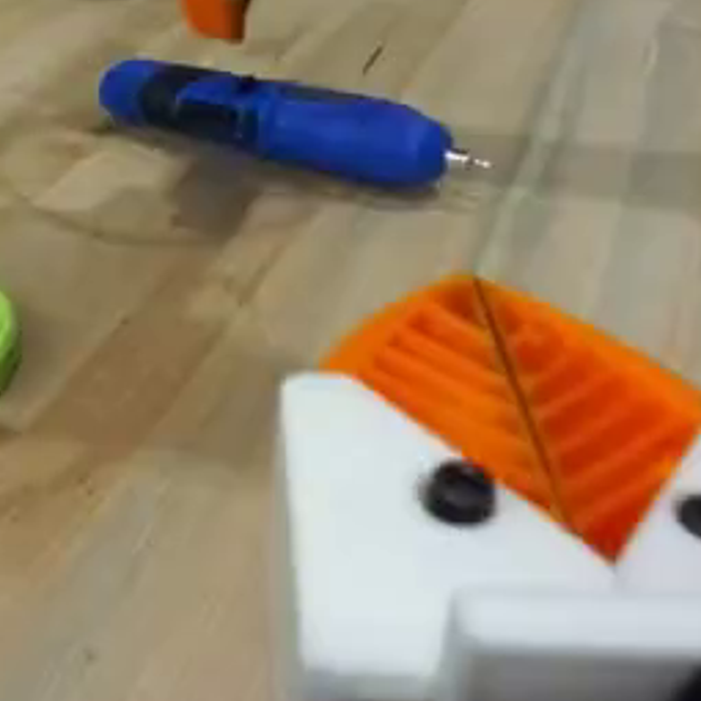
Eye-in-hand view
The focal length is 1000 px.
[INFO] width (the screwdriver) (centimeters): 4
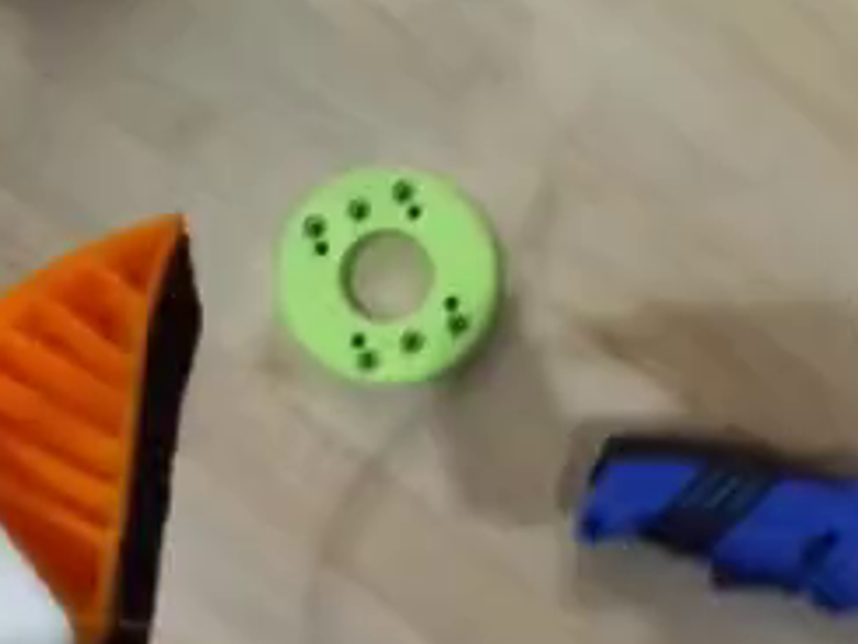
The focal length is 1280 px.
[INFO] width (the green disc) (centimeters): 9
